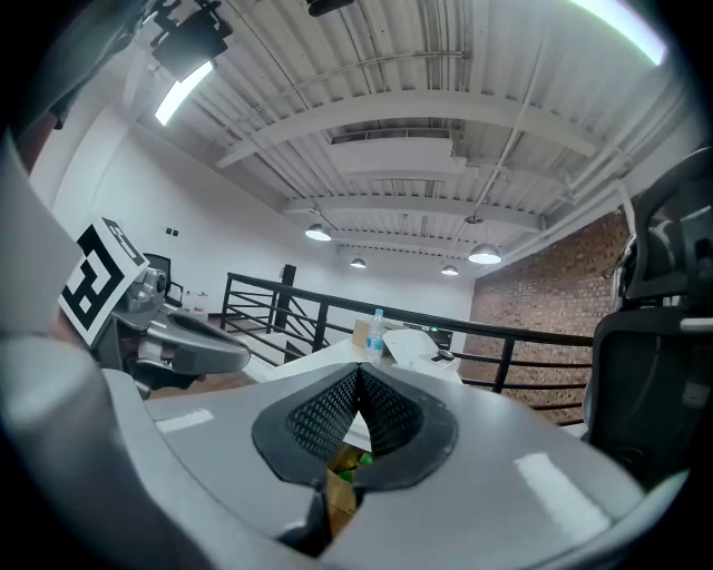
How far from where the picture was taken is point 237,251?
311.6 cm

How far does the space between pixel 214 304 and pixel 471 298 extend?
730.4 cm

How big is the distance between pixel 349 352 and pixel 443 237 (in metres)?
4.75

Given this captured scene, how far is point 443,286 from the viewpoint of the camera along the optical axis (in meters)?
5.55

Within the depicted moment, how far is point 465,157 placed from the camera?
141.5cm

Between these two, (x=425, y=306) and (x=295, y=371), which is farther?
(x=425, y=306)

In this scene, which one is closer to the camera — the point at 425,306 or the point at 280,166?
the point at 280,166

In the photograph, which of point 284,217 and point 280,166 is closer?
point 280,166

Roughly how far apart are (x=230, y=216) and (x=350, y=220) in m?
3.09

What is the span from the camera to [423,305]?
5.66 meters

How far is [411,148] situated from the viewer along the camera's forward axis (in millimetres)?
1512

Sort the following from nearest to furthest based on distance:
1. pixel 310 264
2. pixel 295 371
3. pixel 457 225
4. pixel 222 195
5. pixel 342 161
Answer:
pixel 295 371
pixel 342 161
pixel 222 195
pixel 457 225
pixel 310 264

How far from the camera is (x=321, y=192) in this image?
3398 mm

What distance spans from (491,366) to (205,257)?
22.448 ft

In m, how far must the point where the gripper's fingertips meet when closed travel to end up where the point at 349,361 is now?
0.60

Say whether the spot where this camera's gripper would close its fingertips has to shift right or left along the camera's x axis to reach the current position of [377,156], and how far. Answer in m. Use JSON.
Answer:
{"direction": "right", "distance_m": 0.238}

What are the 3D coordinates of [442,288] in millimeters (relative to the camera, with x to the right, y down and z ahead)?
(2992, 227, 5551)

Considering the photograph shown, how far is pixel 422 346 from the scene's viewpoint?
0.81 meters

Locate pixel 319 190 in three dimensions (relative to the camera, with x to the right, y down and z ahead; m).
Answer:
(-0.852, -2.013, 3.371)

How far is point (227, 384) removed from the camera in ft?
4.25

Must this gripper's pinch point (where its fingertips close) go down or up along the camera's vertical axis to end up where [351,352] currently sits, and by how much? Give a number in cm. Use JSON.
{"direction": "down", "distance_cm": 27.4}

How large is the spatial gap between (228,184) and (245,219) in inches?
32.51

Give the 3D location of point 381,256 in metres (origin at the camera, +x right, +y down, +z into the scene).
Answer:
(0.910, -1.001, 6.390)

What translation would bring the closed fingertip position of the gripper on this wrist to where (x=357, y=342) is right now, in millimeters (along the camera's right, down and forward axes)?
(2, 273, 775)

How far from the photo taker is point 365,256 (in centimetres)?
661.3

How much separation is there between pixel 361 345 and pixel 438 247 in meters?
4.53

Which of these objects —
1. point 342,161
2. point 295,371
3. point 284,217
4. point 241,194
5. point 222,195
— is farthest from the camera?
point 284,217
